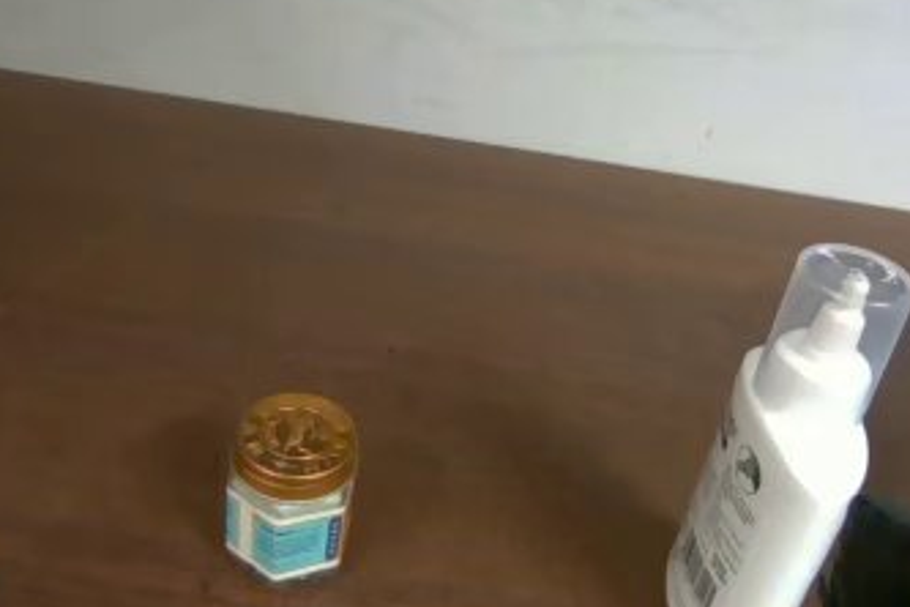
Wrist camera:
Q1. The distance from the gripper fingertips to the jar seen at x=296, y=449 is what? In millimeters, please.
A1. About 187 millimeters

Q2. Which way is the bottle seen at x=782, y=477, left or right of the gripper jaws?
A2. Right

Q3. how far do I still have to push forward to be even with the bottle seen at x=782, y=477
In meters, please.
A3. About 0.109 meters

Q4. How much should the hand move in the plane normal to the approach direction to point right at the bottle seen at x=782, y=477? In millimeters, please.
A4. 98 millimeters right and 87 millimeters down

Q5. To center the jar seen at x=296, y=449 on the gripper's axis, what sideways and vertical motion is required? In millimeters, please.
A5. 35 millimeters left and 109 millimeters down

